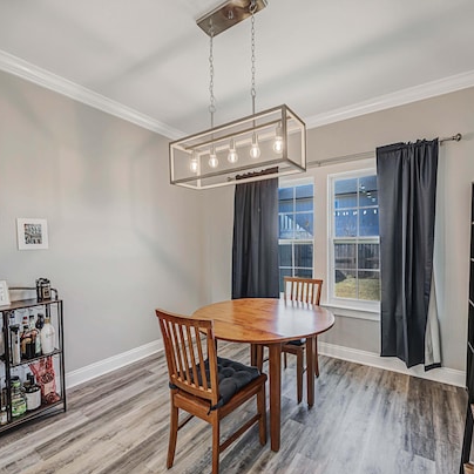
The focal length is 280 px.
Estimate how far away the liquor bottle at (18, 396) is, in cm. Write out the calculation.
Endpoints: (16, 376), (19, 416)
Actual size ≈ 31.9 cm
Apparent size = √((19 - 16)² + (416 - 376)²) = 40 px
Depth = focal length · actual size / apparent size = 280 · 31.9 / 40 = 223.3 cm
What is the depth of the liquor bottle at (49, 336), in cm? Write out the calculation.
Endpoints: (45, 317), (49, 354)
Actual size ≈ 30.8 cm
Apparent size = √((49 - 45)² + (354 - 317)²) = 37 px
Depth = focal length · actual size / apparent size = 280 · 30.8 / 37 = 233.1 cm
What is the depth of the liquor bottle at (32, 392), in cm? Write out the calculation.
Endpoints: (28, 373), (33, 410)
Actual size ≈ 30.5 cm
Apparent size = √((33 - 28)² + (410 - 373)²) = 37 px
Depth = focal length · actual size / apparent size = 280 · 30.5 / 37 = 230.8 cm
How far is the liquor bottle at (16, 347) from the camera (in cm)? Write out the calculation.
Endpoints: (14, 324), (16, 364)
Actual size ≈ 31.7 cm
Apparent size = √((16 - 14)² + (364 - 324)²) = 40 px
Depth = focal length · actual size / apparent size = 280 · 31.7 / 40 = 221.9 cm
